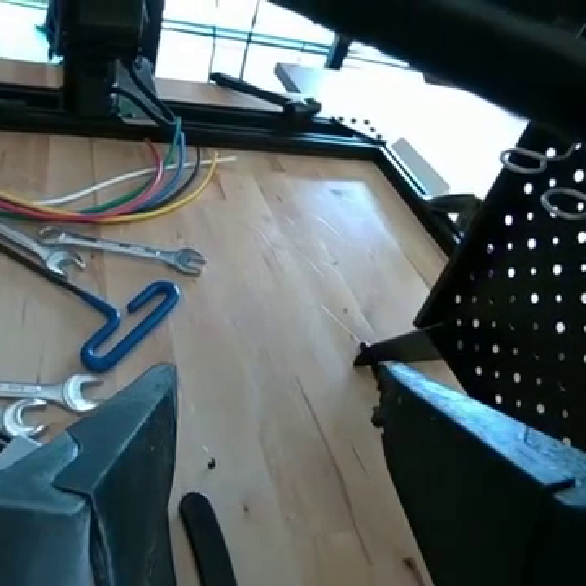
Input: How far forward must the end effector still travel before its fingertips come level with the blue T-handled key at pixel (129, 319), in mm? A rough figure will do. Answer in JSON.
Output: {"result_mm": 269}
Input: how far left-right is the blue T-handled key at pixel (129, 319) relative to the hand
I need it in mm. A rough figure will do. Answer in JSON. Positive means right.
Output: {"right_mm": -87}
